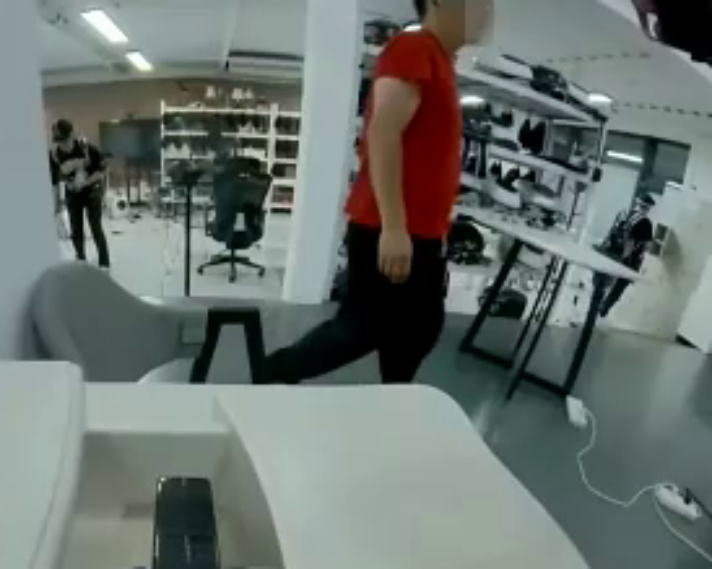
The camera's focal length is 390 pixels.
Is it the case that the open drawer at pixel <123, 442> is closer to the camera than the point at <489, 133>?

Yes.

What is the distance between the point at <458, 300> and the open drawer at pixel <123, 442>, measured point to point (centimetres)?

355.8 cm.

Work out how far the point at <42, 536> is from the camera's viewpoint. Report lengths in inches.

2.7 in.

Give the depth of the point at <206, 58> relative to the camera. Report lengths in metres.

4.491 m.

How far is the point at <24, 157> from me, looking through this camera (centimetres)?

37.1 cm.

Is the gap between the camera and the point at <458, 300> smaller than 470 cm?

Yes.

